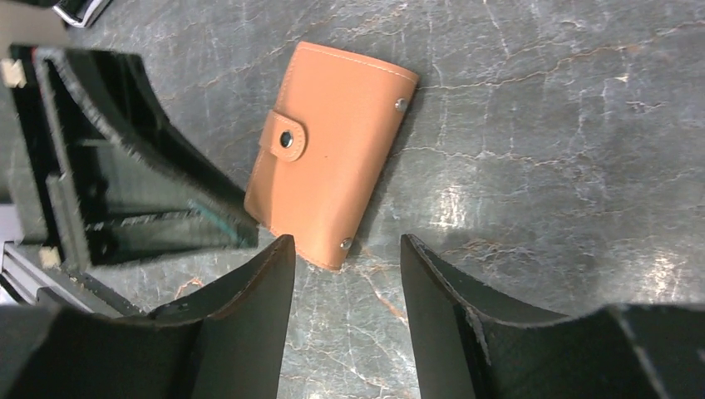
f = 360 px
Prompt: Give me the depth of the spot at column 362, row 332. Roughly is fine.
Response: That's 19 cm.

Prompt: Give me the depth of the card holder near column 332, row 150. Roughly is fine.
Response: That's 18 cm.

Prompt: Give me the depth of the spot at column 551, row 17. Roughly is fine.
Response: That's 14 cm.

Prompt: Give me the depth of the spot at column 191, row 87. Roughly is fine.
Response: That's 29 cm.

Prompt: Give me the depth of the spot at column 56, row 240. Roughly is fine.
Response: That's 16 cm.

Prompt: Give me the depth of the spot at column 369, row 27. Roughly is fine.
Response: That's 19 cm.

